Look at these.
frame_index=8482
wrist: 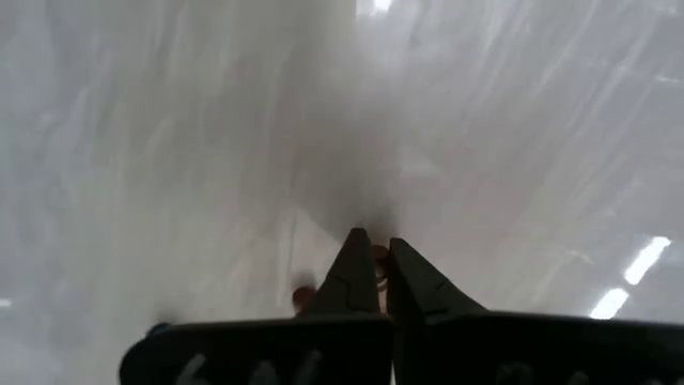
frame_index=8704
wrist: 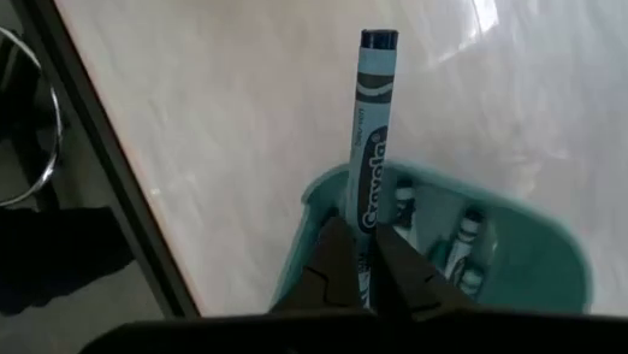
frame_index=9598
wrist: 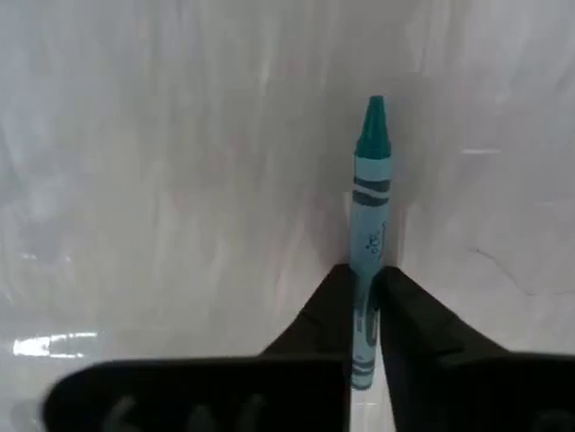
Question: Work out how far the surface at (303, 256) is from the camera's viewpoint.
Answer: roughly 9.5 cm

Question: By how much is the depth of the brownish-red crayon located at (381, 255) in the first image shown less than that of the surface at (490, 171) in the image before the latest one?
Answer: 8.1 cm

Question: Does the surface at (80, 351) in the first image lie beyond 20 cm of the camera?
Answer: no

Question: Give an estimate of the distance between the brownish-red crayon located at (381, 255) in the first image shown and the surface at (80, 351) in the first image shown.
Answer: roughly 8.4 cm

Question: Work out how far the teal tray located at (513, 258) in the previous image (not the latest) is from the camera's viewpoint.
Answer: roughly 17.3 cm

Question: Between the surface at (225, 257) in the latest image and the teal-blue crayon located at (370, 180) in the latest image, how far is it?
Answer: roughly 4.0 cm

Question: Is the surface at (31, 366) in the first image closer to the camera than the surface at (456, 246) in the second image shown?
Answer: yes

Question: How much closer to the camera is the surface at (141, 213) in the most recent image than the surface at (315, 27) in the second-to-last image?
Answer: 8.1 cm

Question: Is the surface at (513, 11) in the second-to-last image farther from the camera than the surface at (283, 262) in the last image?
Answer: yes

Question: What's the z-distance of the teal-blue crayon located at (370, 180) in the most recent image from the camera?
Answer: roughly 8.2 cm

